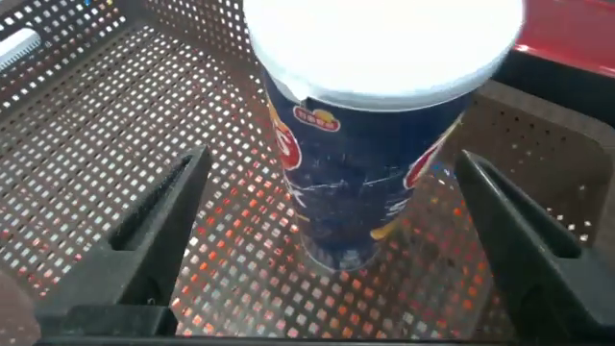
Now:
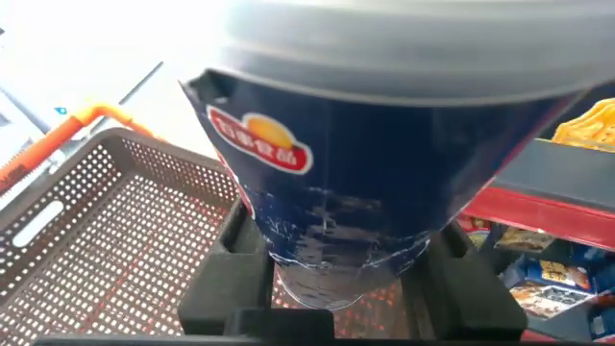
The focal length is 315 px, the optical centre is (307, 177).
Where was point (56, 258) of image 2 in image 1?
[30, 109]
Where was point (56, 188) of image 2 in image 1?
[29, 10]
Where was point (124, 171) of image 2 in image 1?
[130, 18]
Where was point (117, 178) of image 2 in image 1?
[120, 23]
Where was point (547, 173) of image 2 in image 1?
out of view
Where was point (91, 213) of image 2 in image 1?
[81, 62]
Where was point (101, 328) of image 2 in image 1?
[75, 201]
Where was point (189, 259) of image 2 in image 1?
[203, 134]
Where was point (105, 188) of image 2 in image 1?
[102, 33]
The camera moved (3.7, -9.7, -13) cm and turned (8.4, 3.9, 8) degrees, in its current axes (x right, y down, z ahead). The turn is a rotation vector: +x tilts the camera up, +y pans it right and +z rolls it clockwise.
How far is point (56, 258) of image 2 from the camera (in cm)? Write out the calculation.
In image 1: (30, 109)
Lens distortion: small
With the camera's turn undone = (30, 109) rotated by (-8.4, -3.9, -8) degrees = (-11, 196)
Disparity in x = -11 − 56 = -67 px
Pixels from centre = -11 − 307 = -318 px
Depth = (focal length × move right − pixels from centre × move ahead) ÷ disparity = (315 × 3.7 − (-318) × (-13)) ÷ (-67) = (1165.5 − 4134) ÷ (-67) = -2968.5 ÷ (-67) = 44.3 cm
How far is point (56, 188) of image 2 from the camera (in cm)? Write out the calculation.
In image 1: (29, 10)
Lens distortion: small
With the camera's turn undone = (29, 10) rotated by (-8.4, -3.9, -8) degrees = (-12, 97)
Disparity in y = 97 − 188 = -91 px
Pixels from centre = 97 − 177 = -80 px
Depth = (focal length × move down − pixels from centre × move ahead) ÷ disparity = (315 × (-9.7) − (-80) × (-13)) ÷ (-91) = (-3055.5 − 1040) ÷ (-91) = -4095.5 ÷ (-91) = 45.0 cm
